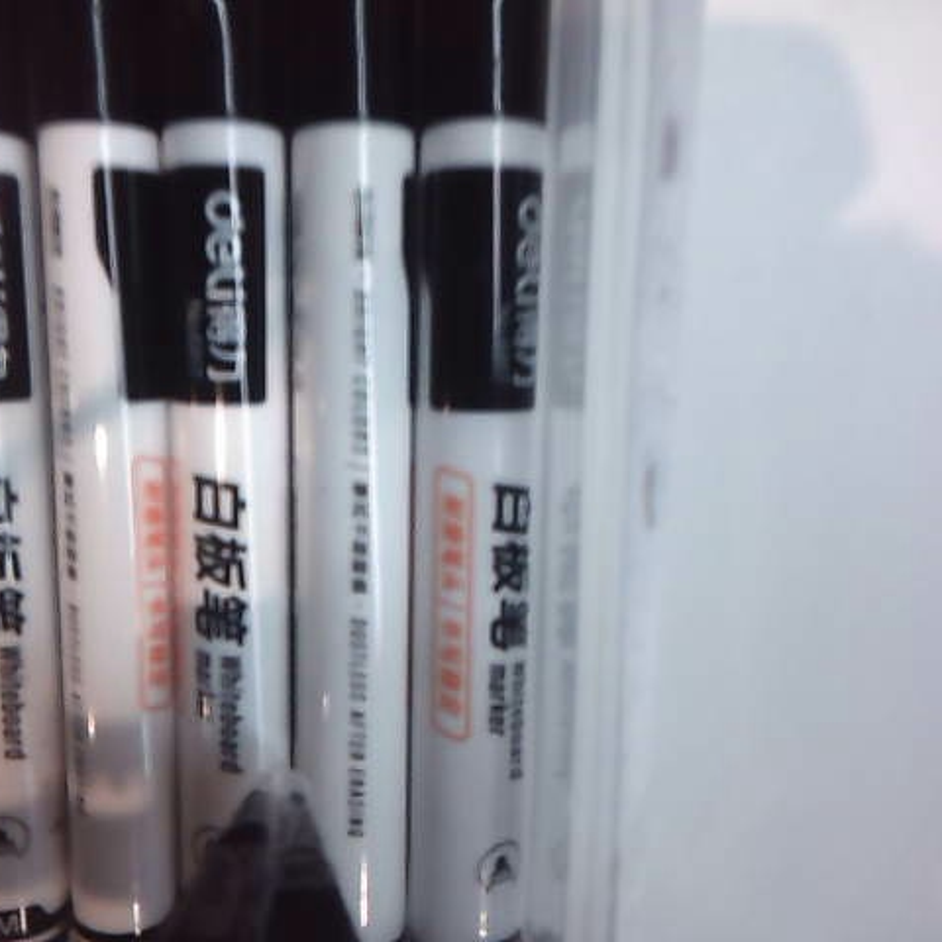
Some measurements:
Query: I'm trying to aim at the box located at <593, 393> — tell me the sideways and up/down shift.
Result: Shift 3.6 cm right and 3.3 cm up.
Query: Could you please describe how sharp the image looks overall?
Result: Somewhat soft and blurry
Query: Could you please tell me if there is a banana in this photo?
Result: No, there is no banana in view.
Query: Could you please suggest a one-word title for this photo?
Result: Markers
